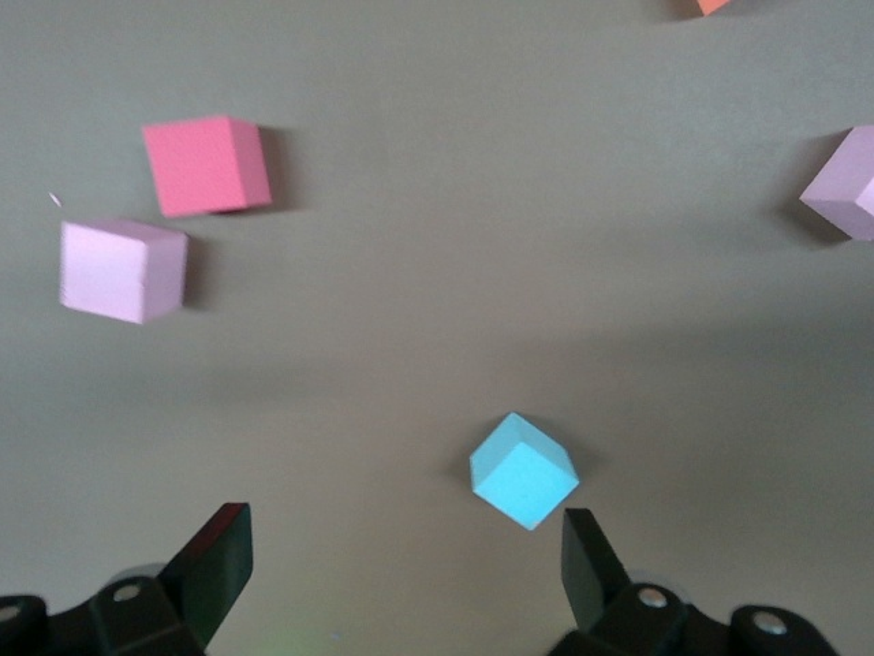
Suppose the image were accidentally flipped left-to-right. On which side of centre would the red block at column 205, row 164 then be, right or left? right
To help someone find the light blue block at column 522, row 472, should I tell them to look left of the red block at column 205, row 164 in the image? no
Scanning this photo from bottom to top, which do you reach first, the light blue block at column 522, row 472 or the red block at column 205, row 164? the light blue block
